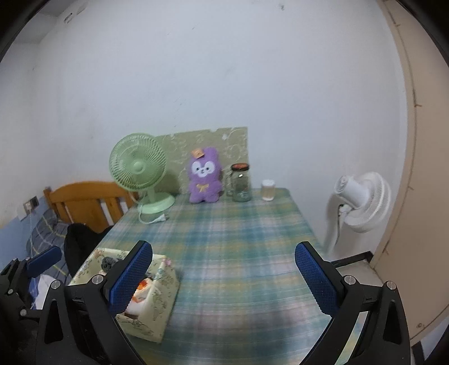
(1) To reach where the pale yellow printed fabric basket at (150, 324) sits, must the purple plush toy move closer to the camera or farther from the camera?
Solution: closer
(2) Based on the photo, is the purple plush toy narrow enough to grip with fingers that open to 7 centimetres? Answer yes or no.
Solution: no
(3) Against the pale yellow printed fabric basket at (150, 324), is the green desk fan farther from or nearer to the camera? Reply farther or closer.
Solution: farther
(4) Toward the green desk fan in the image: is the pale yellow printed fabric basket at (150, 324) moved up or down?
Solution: up
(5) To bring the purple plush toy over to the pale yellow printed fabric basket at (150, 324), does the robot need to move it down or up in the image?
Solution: down
